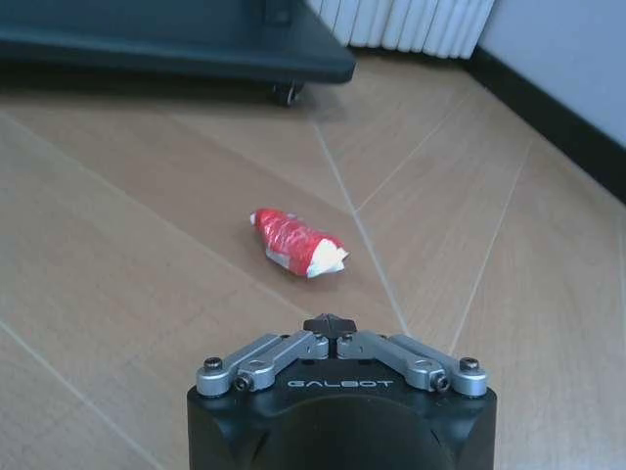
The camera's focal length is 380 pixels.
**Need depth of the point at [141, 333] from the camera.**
About 28.1 cm.

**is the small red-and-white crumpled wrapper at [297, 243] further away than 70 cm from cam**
No.

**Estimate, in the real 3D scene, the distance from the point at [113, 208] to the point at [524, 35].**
About 86.3 cm.

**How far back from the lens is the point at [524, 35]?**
About 79.5 cm.

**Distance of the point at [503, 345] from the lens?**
About 34.5 cm.

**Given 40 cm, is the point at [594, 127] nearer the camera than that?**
No.

